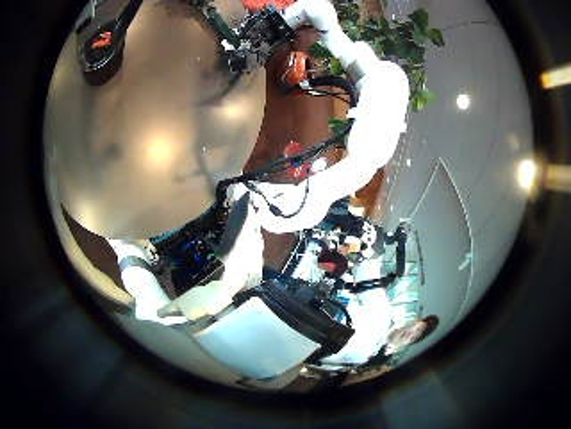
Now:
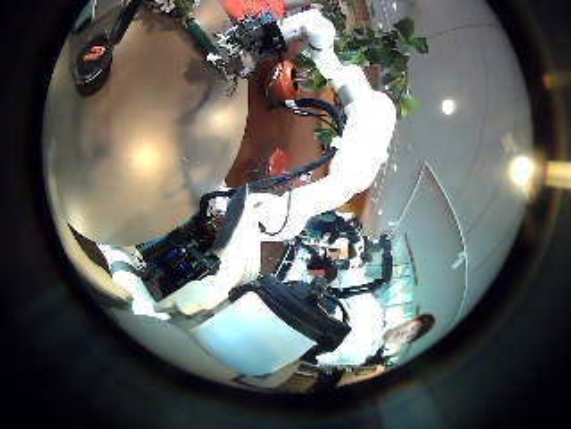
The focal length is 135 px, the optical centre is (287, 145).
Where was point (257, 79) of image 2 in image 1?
[270, 70]
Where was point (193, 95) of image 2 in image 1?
[209, 82]
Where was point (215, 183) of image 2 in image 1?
[232, 170]
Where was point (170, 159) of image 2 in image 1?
[185, 148]
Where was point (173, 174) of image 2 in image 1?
[189, 163]
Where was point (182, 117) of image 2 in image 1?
[198, 104]
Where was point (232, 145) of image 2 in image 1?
[250, 134]
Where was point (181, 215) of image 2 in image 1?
[196, 206]
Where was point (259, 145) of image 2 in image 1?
[275, 134]
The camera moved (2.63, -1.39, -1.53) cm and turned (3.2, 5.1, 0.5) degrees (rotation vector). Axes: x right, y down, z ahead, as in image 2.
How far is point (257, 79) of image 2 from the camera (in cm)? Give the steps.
In image 1: (270, 70)
Lens distortion: too large to triangulate
Depth by eye ≈ 191.0 cm
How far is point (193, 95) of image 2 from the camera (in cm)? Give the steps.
In image 1: (209, 82)
Lens distortion: too large to triangulate
Depth by eye ≈ 35.6 cm
